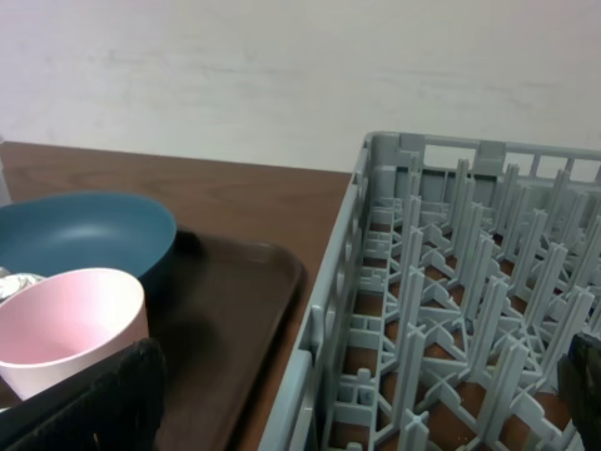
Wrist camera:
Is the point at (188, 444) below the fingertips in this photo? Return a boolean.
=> True.
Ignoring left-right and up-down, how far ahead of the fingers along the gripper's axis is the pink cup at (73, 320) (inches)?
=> About 4.9 in, forward only.
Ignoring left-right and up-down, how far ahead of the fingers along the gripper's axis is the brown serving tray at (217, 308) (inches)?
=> About 8.5 in, forward only.
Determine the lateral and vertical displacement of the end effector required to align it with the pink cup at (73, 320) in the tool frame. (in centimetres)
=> It's 17.3 cm left and 8.4 cm down in the gripper's frame.
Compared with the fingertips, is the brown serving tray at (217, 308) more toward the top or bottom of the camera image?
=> The brown serving tray at (217, 308) is nearer the top of the camera image than the fingertips.
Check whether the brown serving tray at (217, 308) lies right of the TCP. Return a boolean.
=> false
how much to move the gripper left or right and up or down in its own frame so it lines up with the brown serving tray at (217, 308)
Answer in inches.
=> Shift 4.8 in left and 5.6 in down.
